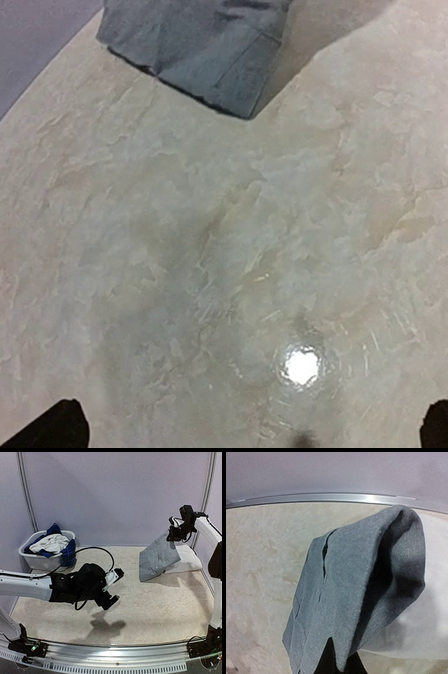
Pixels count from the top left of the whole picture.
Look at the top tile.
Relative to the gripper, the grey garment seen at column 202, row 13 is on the left.
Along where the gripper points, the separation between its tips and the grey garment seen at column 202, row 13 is 0.303 m.
